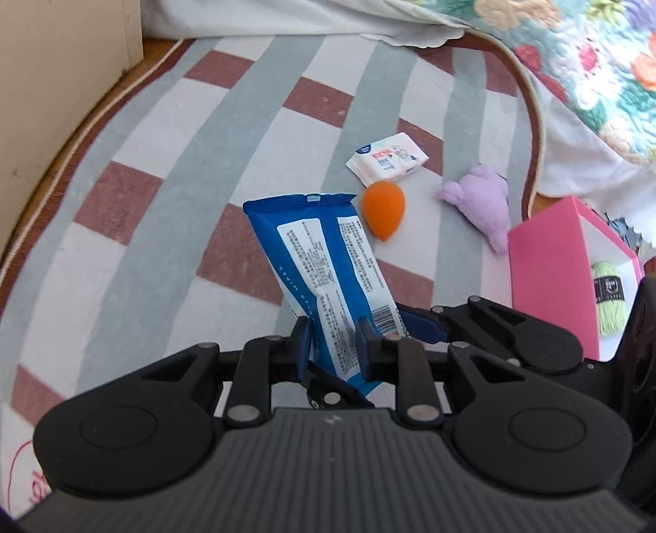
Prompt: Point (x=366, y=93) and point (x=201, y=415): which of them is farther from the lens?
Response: Looking at point (x=366, y=93) and point (x=201, y=415), the one further back is point (x=366, y=93).

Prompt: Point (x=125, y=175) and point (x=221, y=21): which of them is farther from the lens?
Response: Looking at point (x=125, y=175) and point (x=221, y=21), the one further back is point (x=221, y=21).

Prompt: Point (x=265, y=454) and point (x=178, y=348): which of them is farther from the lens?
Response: Looking at point (x=265, y=454) and point (x=178, y=348), the one further back is point (x=178, y=348).

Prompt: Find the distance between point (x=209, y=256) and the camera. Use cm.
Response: From the lens, point (x=209, y=256) is about 22.7 centimetres away.

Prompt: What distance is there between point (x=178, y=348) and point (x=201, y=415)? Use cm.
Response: The distance of point (x=178, y=348) from point (x=201, y=415) is about 16.5 centimetres.

